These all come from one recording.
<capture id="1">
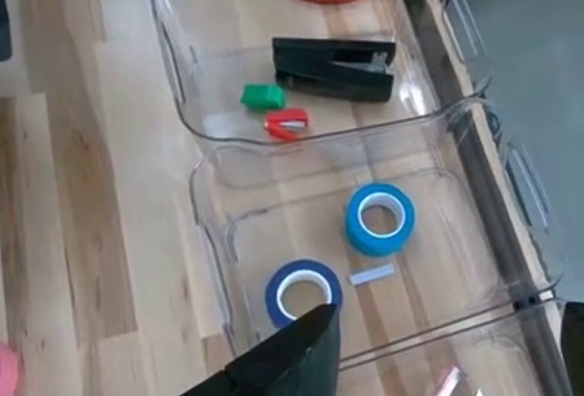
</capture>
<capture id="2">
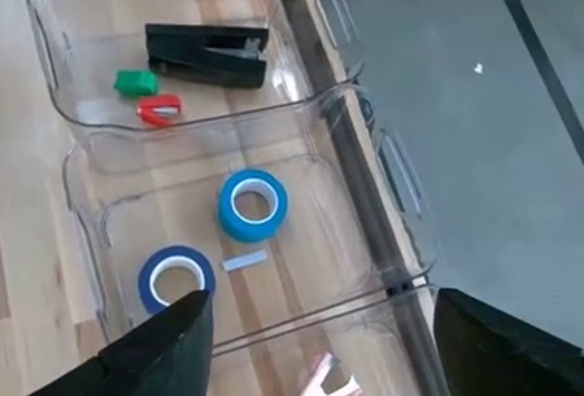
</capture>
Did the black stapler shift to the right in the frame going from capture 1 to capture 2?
No
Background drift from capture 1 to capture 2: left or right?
Left
